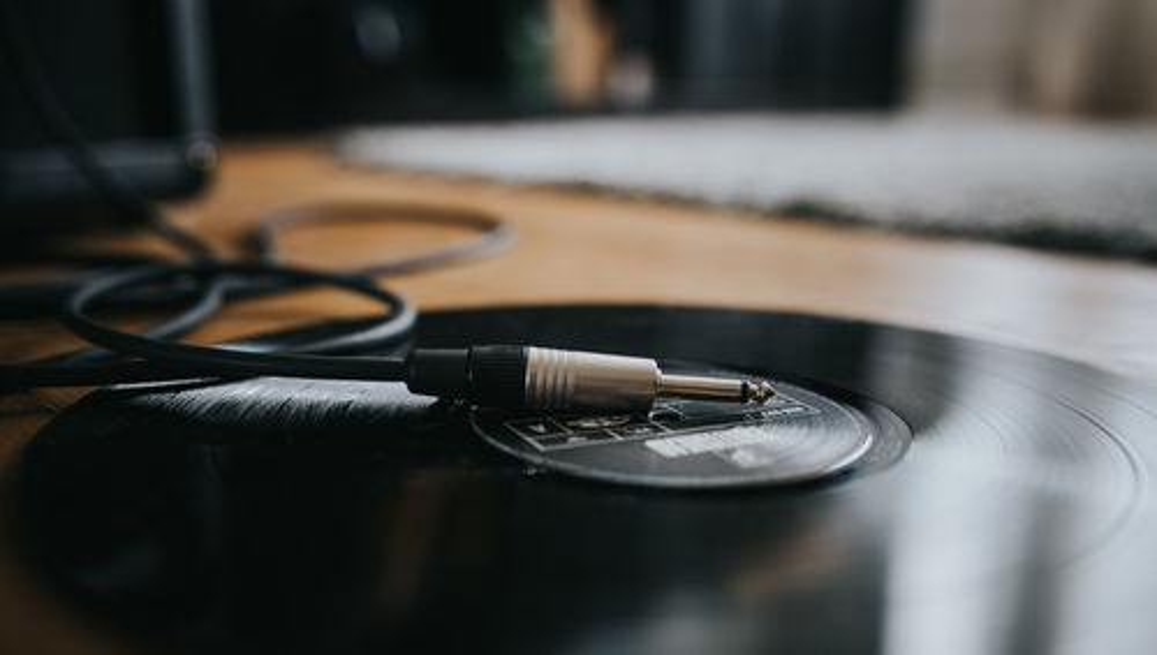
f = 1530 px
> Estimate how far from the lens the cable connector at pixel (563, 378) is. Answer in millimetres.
Around 361 mm.
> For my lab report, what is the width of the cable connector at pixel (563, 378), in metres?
Around 0.013 m.
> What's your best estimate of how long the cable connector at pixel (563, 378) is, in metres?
Around 0.086 m.
